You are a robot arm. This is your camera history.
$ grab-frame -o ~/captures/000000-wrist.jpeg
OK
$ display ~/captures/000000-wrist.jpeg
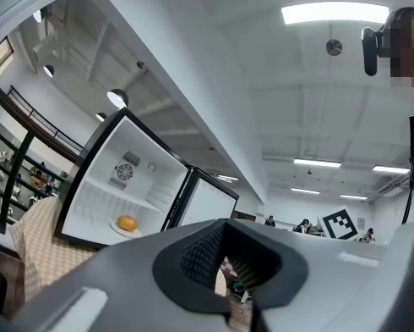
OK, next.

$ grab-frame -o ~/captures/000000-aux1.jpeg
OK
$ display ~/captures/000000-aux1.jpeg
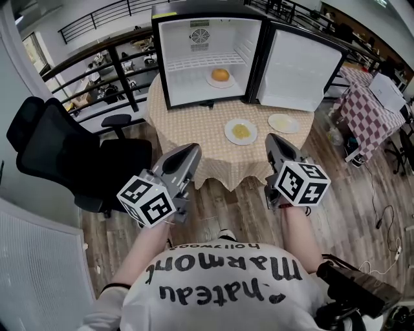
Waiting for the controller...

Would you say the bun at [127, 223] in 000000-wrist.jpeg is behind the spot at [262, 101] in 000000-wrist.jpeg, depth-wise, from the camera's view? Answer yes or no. no
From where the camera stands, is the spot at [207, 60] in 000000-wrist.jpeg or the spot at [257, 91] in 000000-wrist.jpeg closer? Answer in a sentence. The spot at [207, 60] in 000000-wrist.jpeg is closer to the camera.
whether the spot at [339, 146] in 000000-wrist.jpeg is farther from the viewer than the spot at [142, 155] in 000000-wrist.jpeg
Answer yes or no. yes
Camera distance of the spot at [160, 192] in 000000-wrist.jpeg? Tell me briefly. Maybe 2 ft.
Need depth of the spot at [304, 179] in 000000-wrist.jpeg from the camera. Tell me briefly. Around 15 ft.
